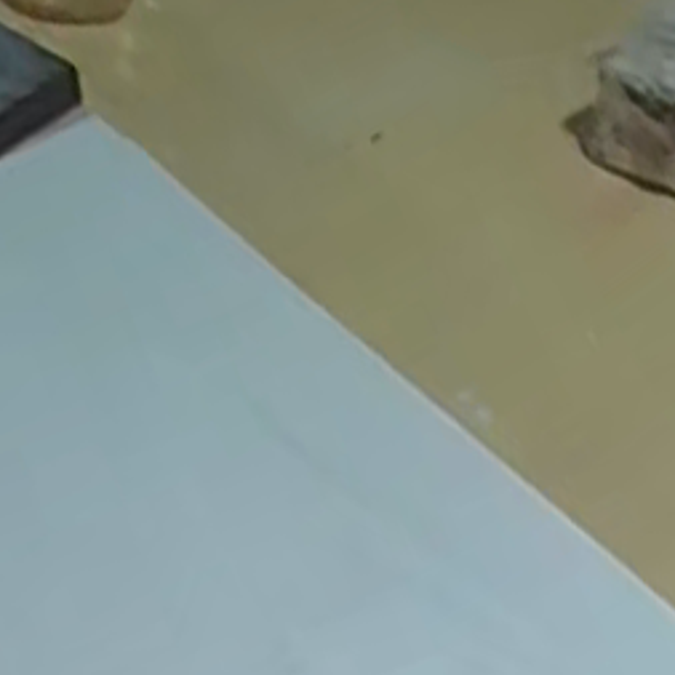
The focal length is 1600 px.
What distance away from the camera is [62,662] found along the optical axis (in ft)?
2.028

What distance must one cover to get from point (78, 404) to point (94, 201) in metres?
0.071

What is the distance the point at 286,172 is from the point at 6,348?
12.7cm

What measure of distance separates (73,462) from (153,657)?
89 mm

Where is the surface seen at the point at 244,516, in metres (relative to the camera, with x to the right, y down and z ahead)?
(-0.033, 0.063, 0.578)

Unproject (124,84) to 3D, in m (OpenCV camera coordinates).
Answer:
(-0.106, -0.126, 0.799)

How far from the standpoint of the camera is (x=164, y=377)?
563 millimetres

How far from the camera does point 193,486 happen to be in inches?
22.78

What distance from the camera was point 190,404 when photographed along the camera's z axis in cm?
55.8

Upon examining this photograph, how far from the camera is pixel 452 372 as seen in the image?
0.660 metres

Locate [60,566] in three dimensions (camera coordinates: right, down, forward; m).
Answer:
(-0.101, 0.083, 0.602)

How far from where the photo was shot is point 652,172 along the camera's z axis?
0.729 meters

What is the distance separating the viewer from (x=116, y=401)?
580 mm

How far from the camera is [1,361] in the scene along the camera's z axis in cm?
55.4

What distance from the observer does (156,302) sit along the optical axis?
0.541 meters
